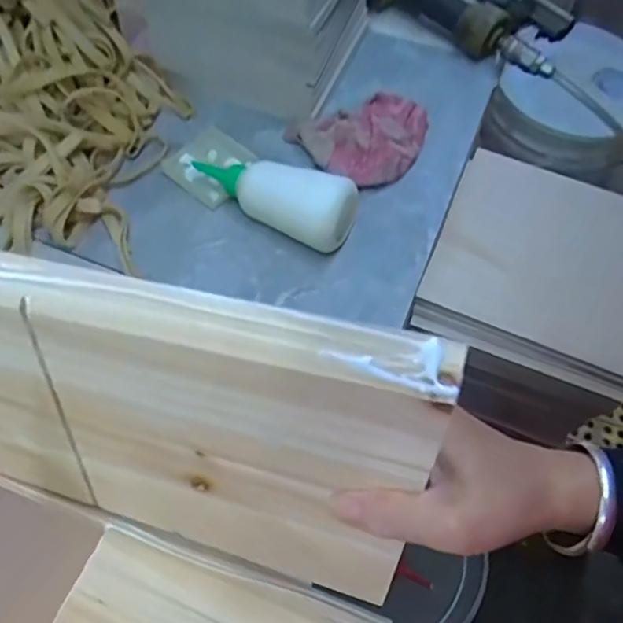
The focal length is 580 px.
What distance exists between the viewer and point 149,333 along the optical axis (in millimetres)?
259

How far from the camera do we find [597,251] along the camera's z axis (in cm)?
64.2

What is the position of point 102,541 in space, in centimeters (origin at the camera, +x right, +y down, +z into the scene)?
(-14.1, 15.6, 39.1)

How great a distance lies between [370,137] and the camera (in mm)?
552

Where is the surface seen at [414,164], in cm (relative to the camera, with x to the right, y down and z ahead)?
(10.0, -14.4, 56.5)

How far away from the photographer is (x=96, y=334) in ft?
0.88

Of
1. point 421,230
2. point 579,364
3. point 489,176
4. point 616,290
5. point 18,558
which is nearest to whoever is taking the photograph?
point 18,558

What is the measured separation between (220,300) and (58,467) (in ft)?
0.67

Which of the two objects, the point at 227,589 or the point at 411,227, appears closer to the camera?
the point at 227,589

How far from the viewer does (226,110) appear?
1.980ft

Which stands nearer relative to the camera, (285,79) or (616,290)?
(285,79)

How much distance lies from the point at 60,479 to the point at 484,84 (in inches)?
22.37

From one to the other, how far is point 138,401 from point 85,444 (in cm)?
7.3

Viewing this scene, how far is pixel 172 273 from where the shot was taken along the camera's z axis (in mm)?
516

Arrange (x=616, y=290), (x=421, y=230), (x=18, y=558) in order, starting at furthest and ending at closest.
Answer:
(x=616, y=290) > (x=421, y=230) > (x=18, y=558)

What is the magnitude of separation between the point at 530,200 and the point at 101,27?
0.46 meters

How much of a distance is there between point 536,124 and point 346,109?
0.59 m

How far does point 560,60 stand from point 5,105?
113.6 cm

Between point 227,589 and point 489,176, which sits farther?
point 489,176

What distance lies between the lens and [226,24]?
1.750ft

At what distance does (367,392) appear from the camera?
24.1cm

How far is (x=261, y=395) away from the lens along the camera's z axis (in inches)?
10.36

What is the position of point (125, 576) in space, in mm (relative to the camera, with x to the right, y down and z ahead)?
(-123, 175, 380)
